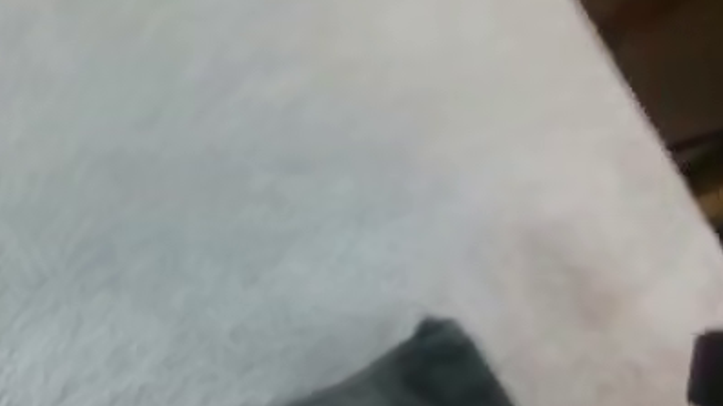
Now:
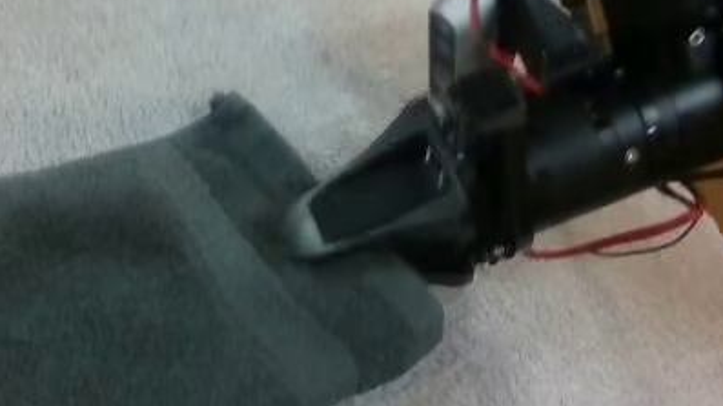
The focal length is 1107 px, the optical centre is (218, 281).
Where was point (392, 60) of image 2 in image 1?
[556, 269]
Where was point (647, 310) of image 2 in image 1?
out of view
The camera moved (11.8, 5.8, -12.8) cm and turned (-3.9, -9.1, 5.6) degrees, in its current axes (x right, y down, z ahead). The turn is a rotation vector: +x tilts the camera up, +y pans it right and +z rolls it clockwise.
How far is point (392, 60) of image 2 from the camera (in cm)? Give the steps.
In image 1: (556, 269)
Lens distortion: small
With the camera's turn undone = (556, 269) rotated by (3.9, 9.1, -5.6) degrees = (755, 146)
Disparity in x = 755 - 392 = 363 px
Pixels from centre = 755 - 218 = 537 px
Depth = (focal length · move right - pixels from centre · move ahead) / disparity = (1107 · 11.8 - 537 · (-12.8)) / 363 = (13062.6 - (-6873.6)) / 363 = 19936.2 / 363 = 54.9 cm
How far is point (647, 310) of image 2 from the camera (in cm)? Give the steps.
In image 1: out of view, so can't triangulate
Depth ≈ 55.8 cm
